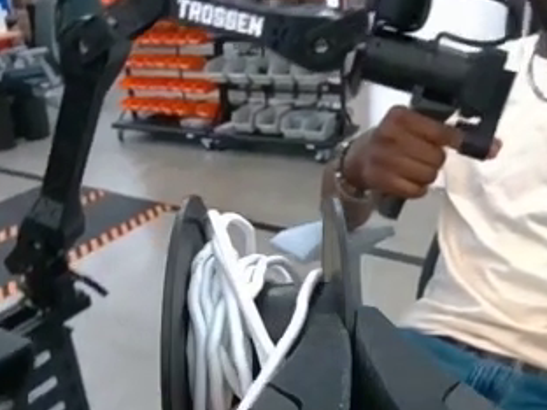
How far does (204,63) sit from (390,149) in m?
3.496

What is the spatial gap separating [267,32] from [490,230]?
20.15 inches

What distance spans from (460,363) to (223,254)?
694 mm

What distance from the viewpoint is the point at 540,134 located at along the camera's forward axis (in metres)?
0.773

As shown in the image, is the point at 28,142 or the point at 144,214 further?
the point at 28,142

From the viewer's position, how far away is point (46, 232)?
0.743m

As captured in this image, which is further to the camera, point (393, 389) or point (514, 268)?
point (514, 268)

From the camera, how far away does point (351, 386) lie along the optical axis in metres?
0.080

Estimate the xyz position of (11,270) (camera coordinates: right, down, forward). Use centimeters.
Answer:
(-35.5, 9.0, 78.1)

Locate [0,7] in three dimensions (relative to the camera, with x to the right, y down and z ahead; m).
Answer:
(-2.114, -1.525, 4.581)

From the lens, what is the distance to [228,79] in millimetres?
3690

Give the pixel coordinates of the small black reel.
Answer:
[183,325]

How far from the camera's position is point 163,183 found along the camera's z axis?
135.41 inches

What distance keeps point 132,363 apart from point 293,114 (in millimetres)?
2083

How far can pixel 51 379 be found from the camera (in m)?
0.779

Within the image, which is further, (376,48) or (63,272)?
(63,272)

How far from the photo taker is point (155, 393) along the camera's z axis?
1.708 metres

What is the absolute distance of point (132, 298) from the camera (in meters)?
2.239
